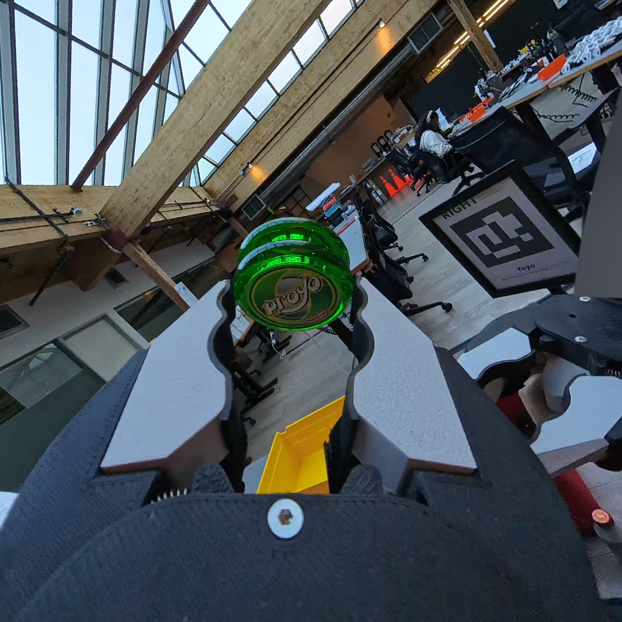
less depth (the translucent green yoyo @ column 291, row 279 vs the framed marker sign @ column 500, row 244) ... The translucent green yoyo
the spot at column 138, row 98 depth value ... 3.91 metres
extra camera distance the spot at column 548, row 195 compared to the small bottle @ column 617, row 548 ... 0.90 metres
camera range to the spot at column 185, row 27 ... 3.58 metres
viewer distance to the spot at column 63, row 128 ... 4.17 metres
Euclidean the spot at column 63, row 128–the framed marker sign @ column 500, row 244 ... 5.86 metres
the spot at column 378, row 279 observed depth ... 2.39 metres
